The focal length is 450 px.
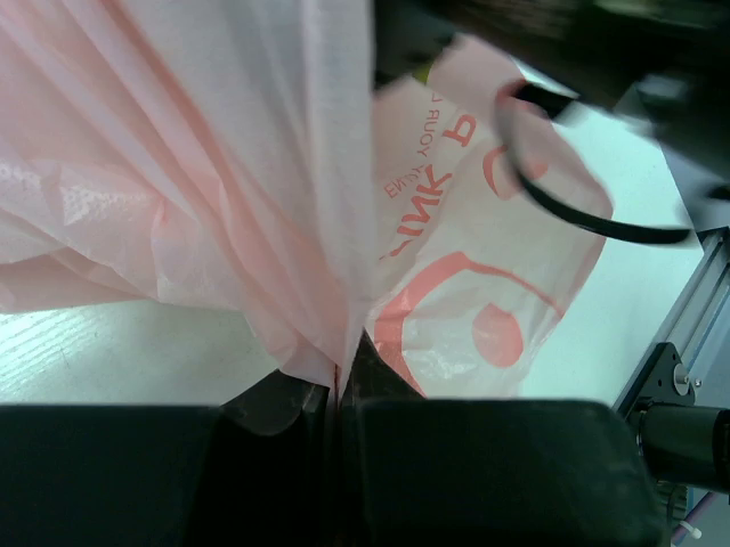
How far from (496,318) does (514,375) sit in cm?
4.2

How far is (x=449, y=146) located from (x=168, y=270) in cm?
18.3

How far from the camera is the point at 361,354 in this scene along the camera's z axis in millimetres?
104

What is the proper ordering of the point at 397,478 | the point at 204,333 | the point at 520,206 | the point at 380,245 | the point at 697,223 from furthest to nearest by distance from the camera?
the point at 697,223
the point at 520,206
the point at 380,245
the point at 204,333
the point at 397,478

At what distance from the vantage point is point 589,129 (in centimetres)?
39.8

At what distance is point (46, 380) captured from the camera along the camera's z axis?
167 mm

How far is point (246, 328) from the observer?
0.689 feet

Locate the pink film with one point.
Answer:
[228, 171]

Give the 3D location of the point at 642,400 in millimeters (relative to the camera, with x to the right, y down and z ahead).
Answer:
(238, 101, 371)

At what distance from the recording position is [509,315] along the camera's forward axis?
0.301 meters

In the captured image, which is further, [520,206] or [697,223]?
[697,223]

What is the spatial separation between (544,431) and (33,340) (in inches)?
7.53

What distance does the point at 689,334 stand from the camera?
0.450m

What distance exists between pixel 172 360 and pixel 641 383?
0.384 m

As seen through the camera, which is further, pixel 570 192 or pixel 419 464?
pixel 570 192

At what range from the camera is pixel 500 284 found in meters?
0.298

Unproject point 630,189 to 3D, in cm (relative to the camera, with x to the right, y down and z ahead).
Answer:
(26.0, -8.8, 42.4)

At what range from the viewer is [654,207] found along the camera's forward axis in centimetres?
44.7
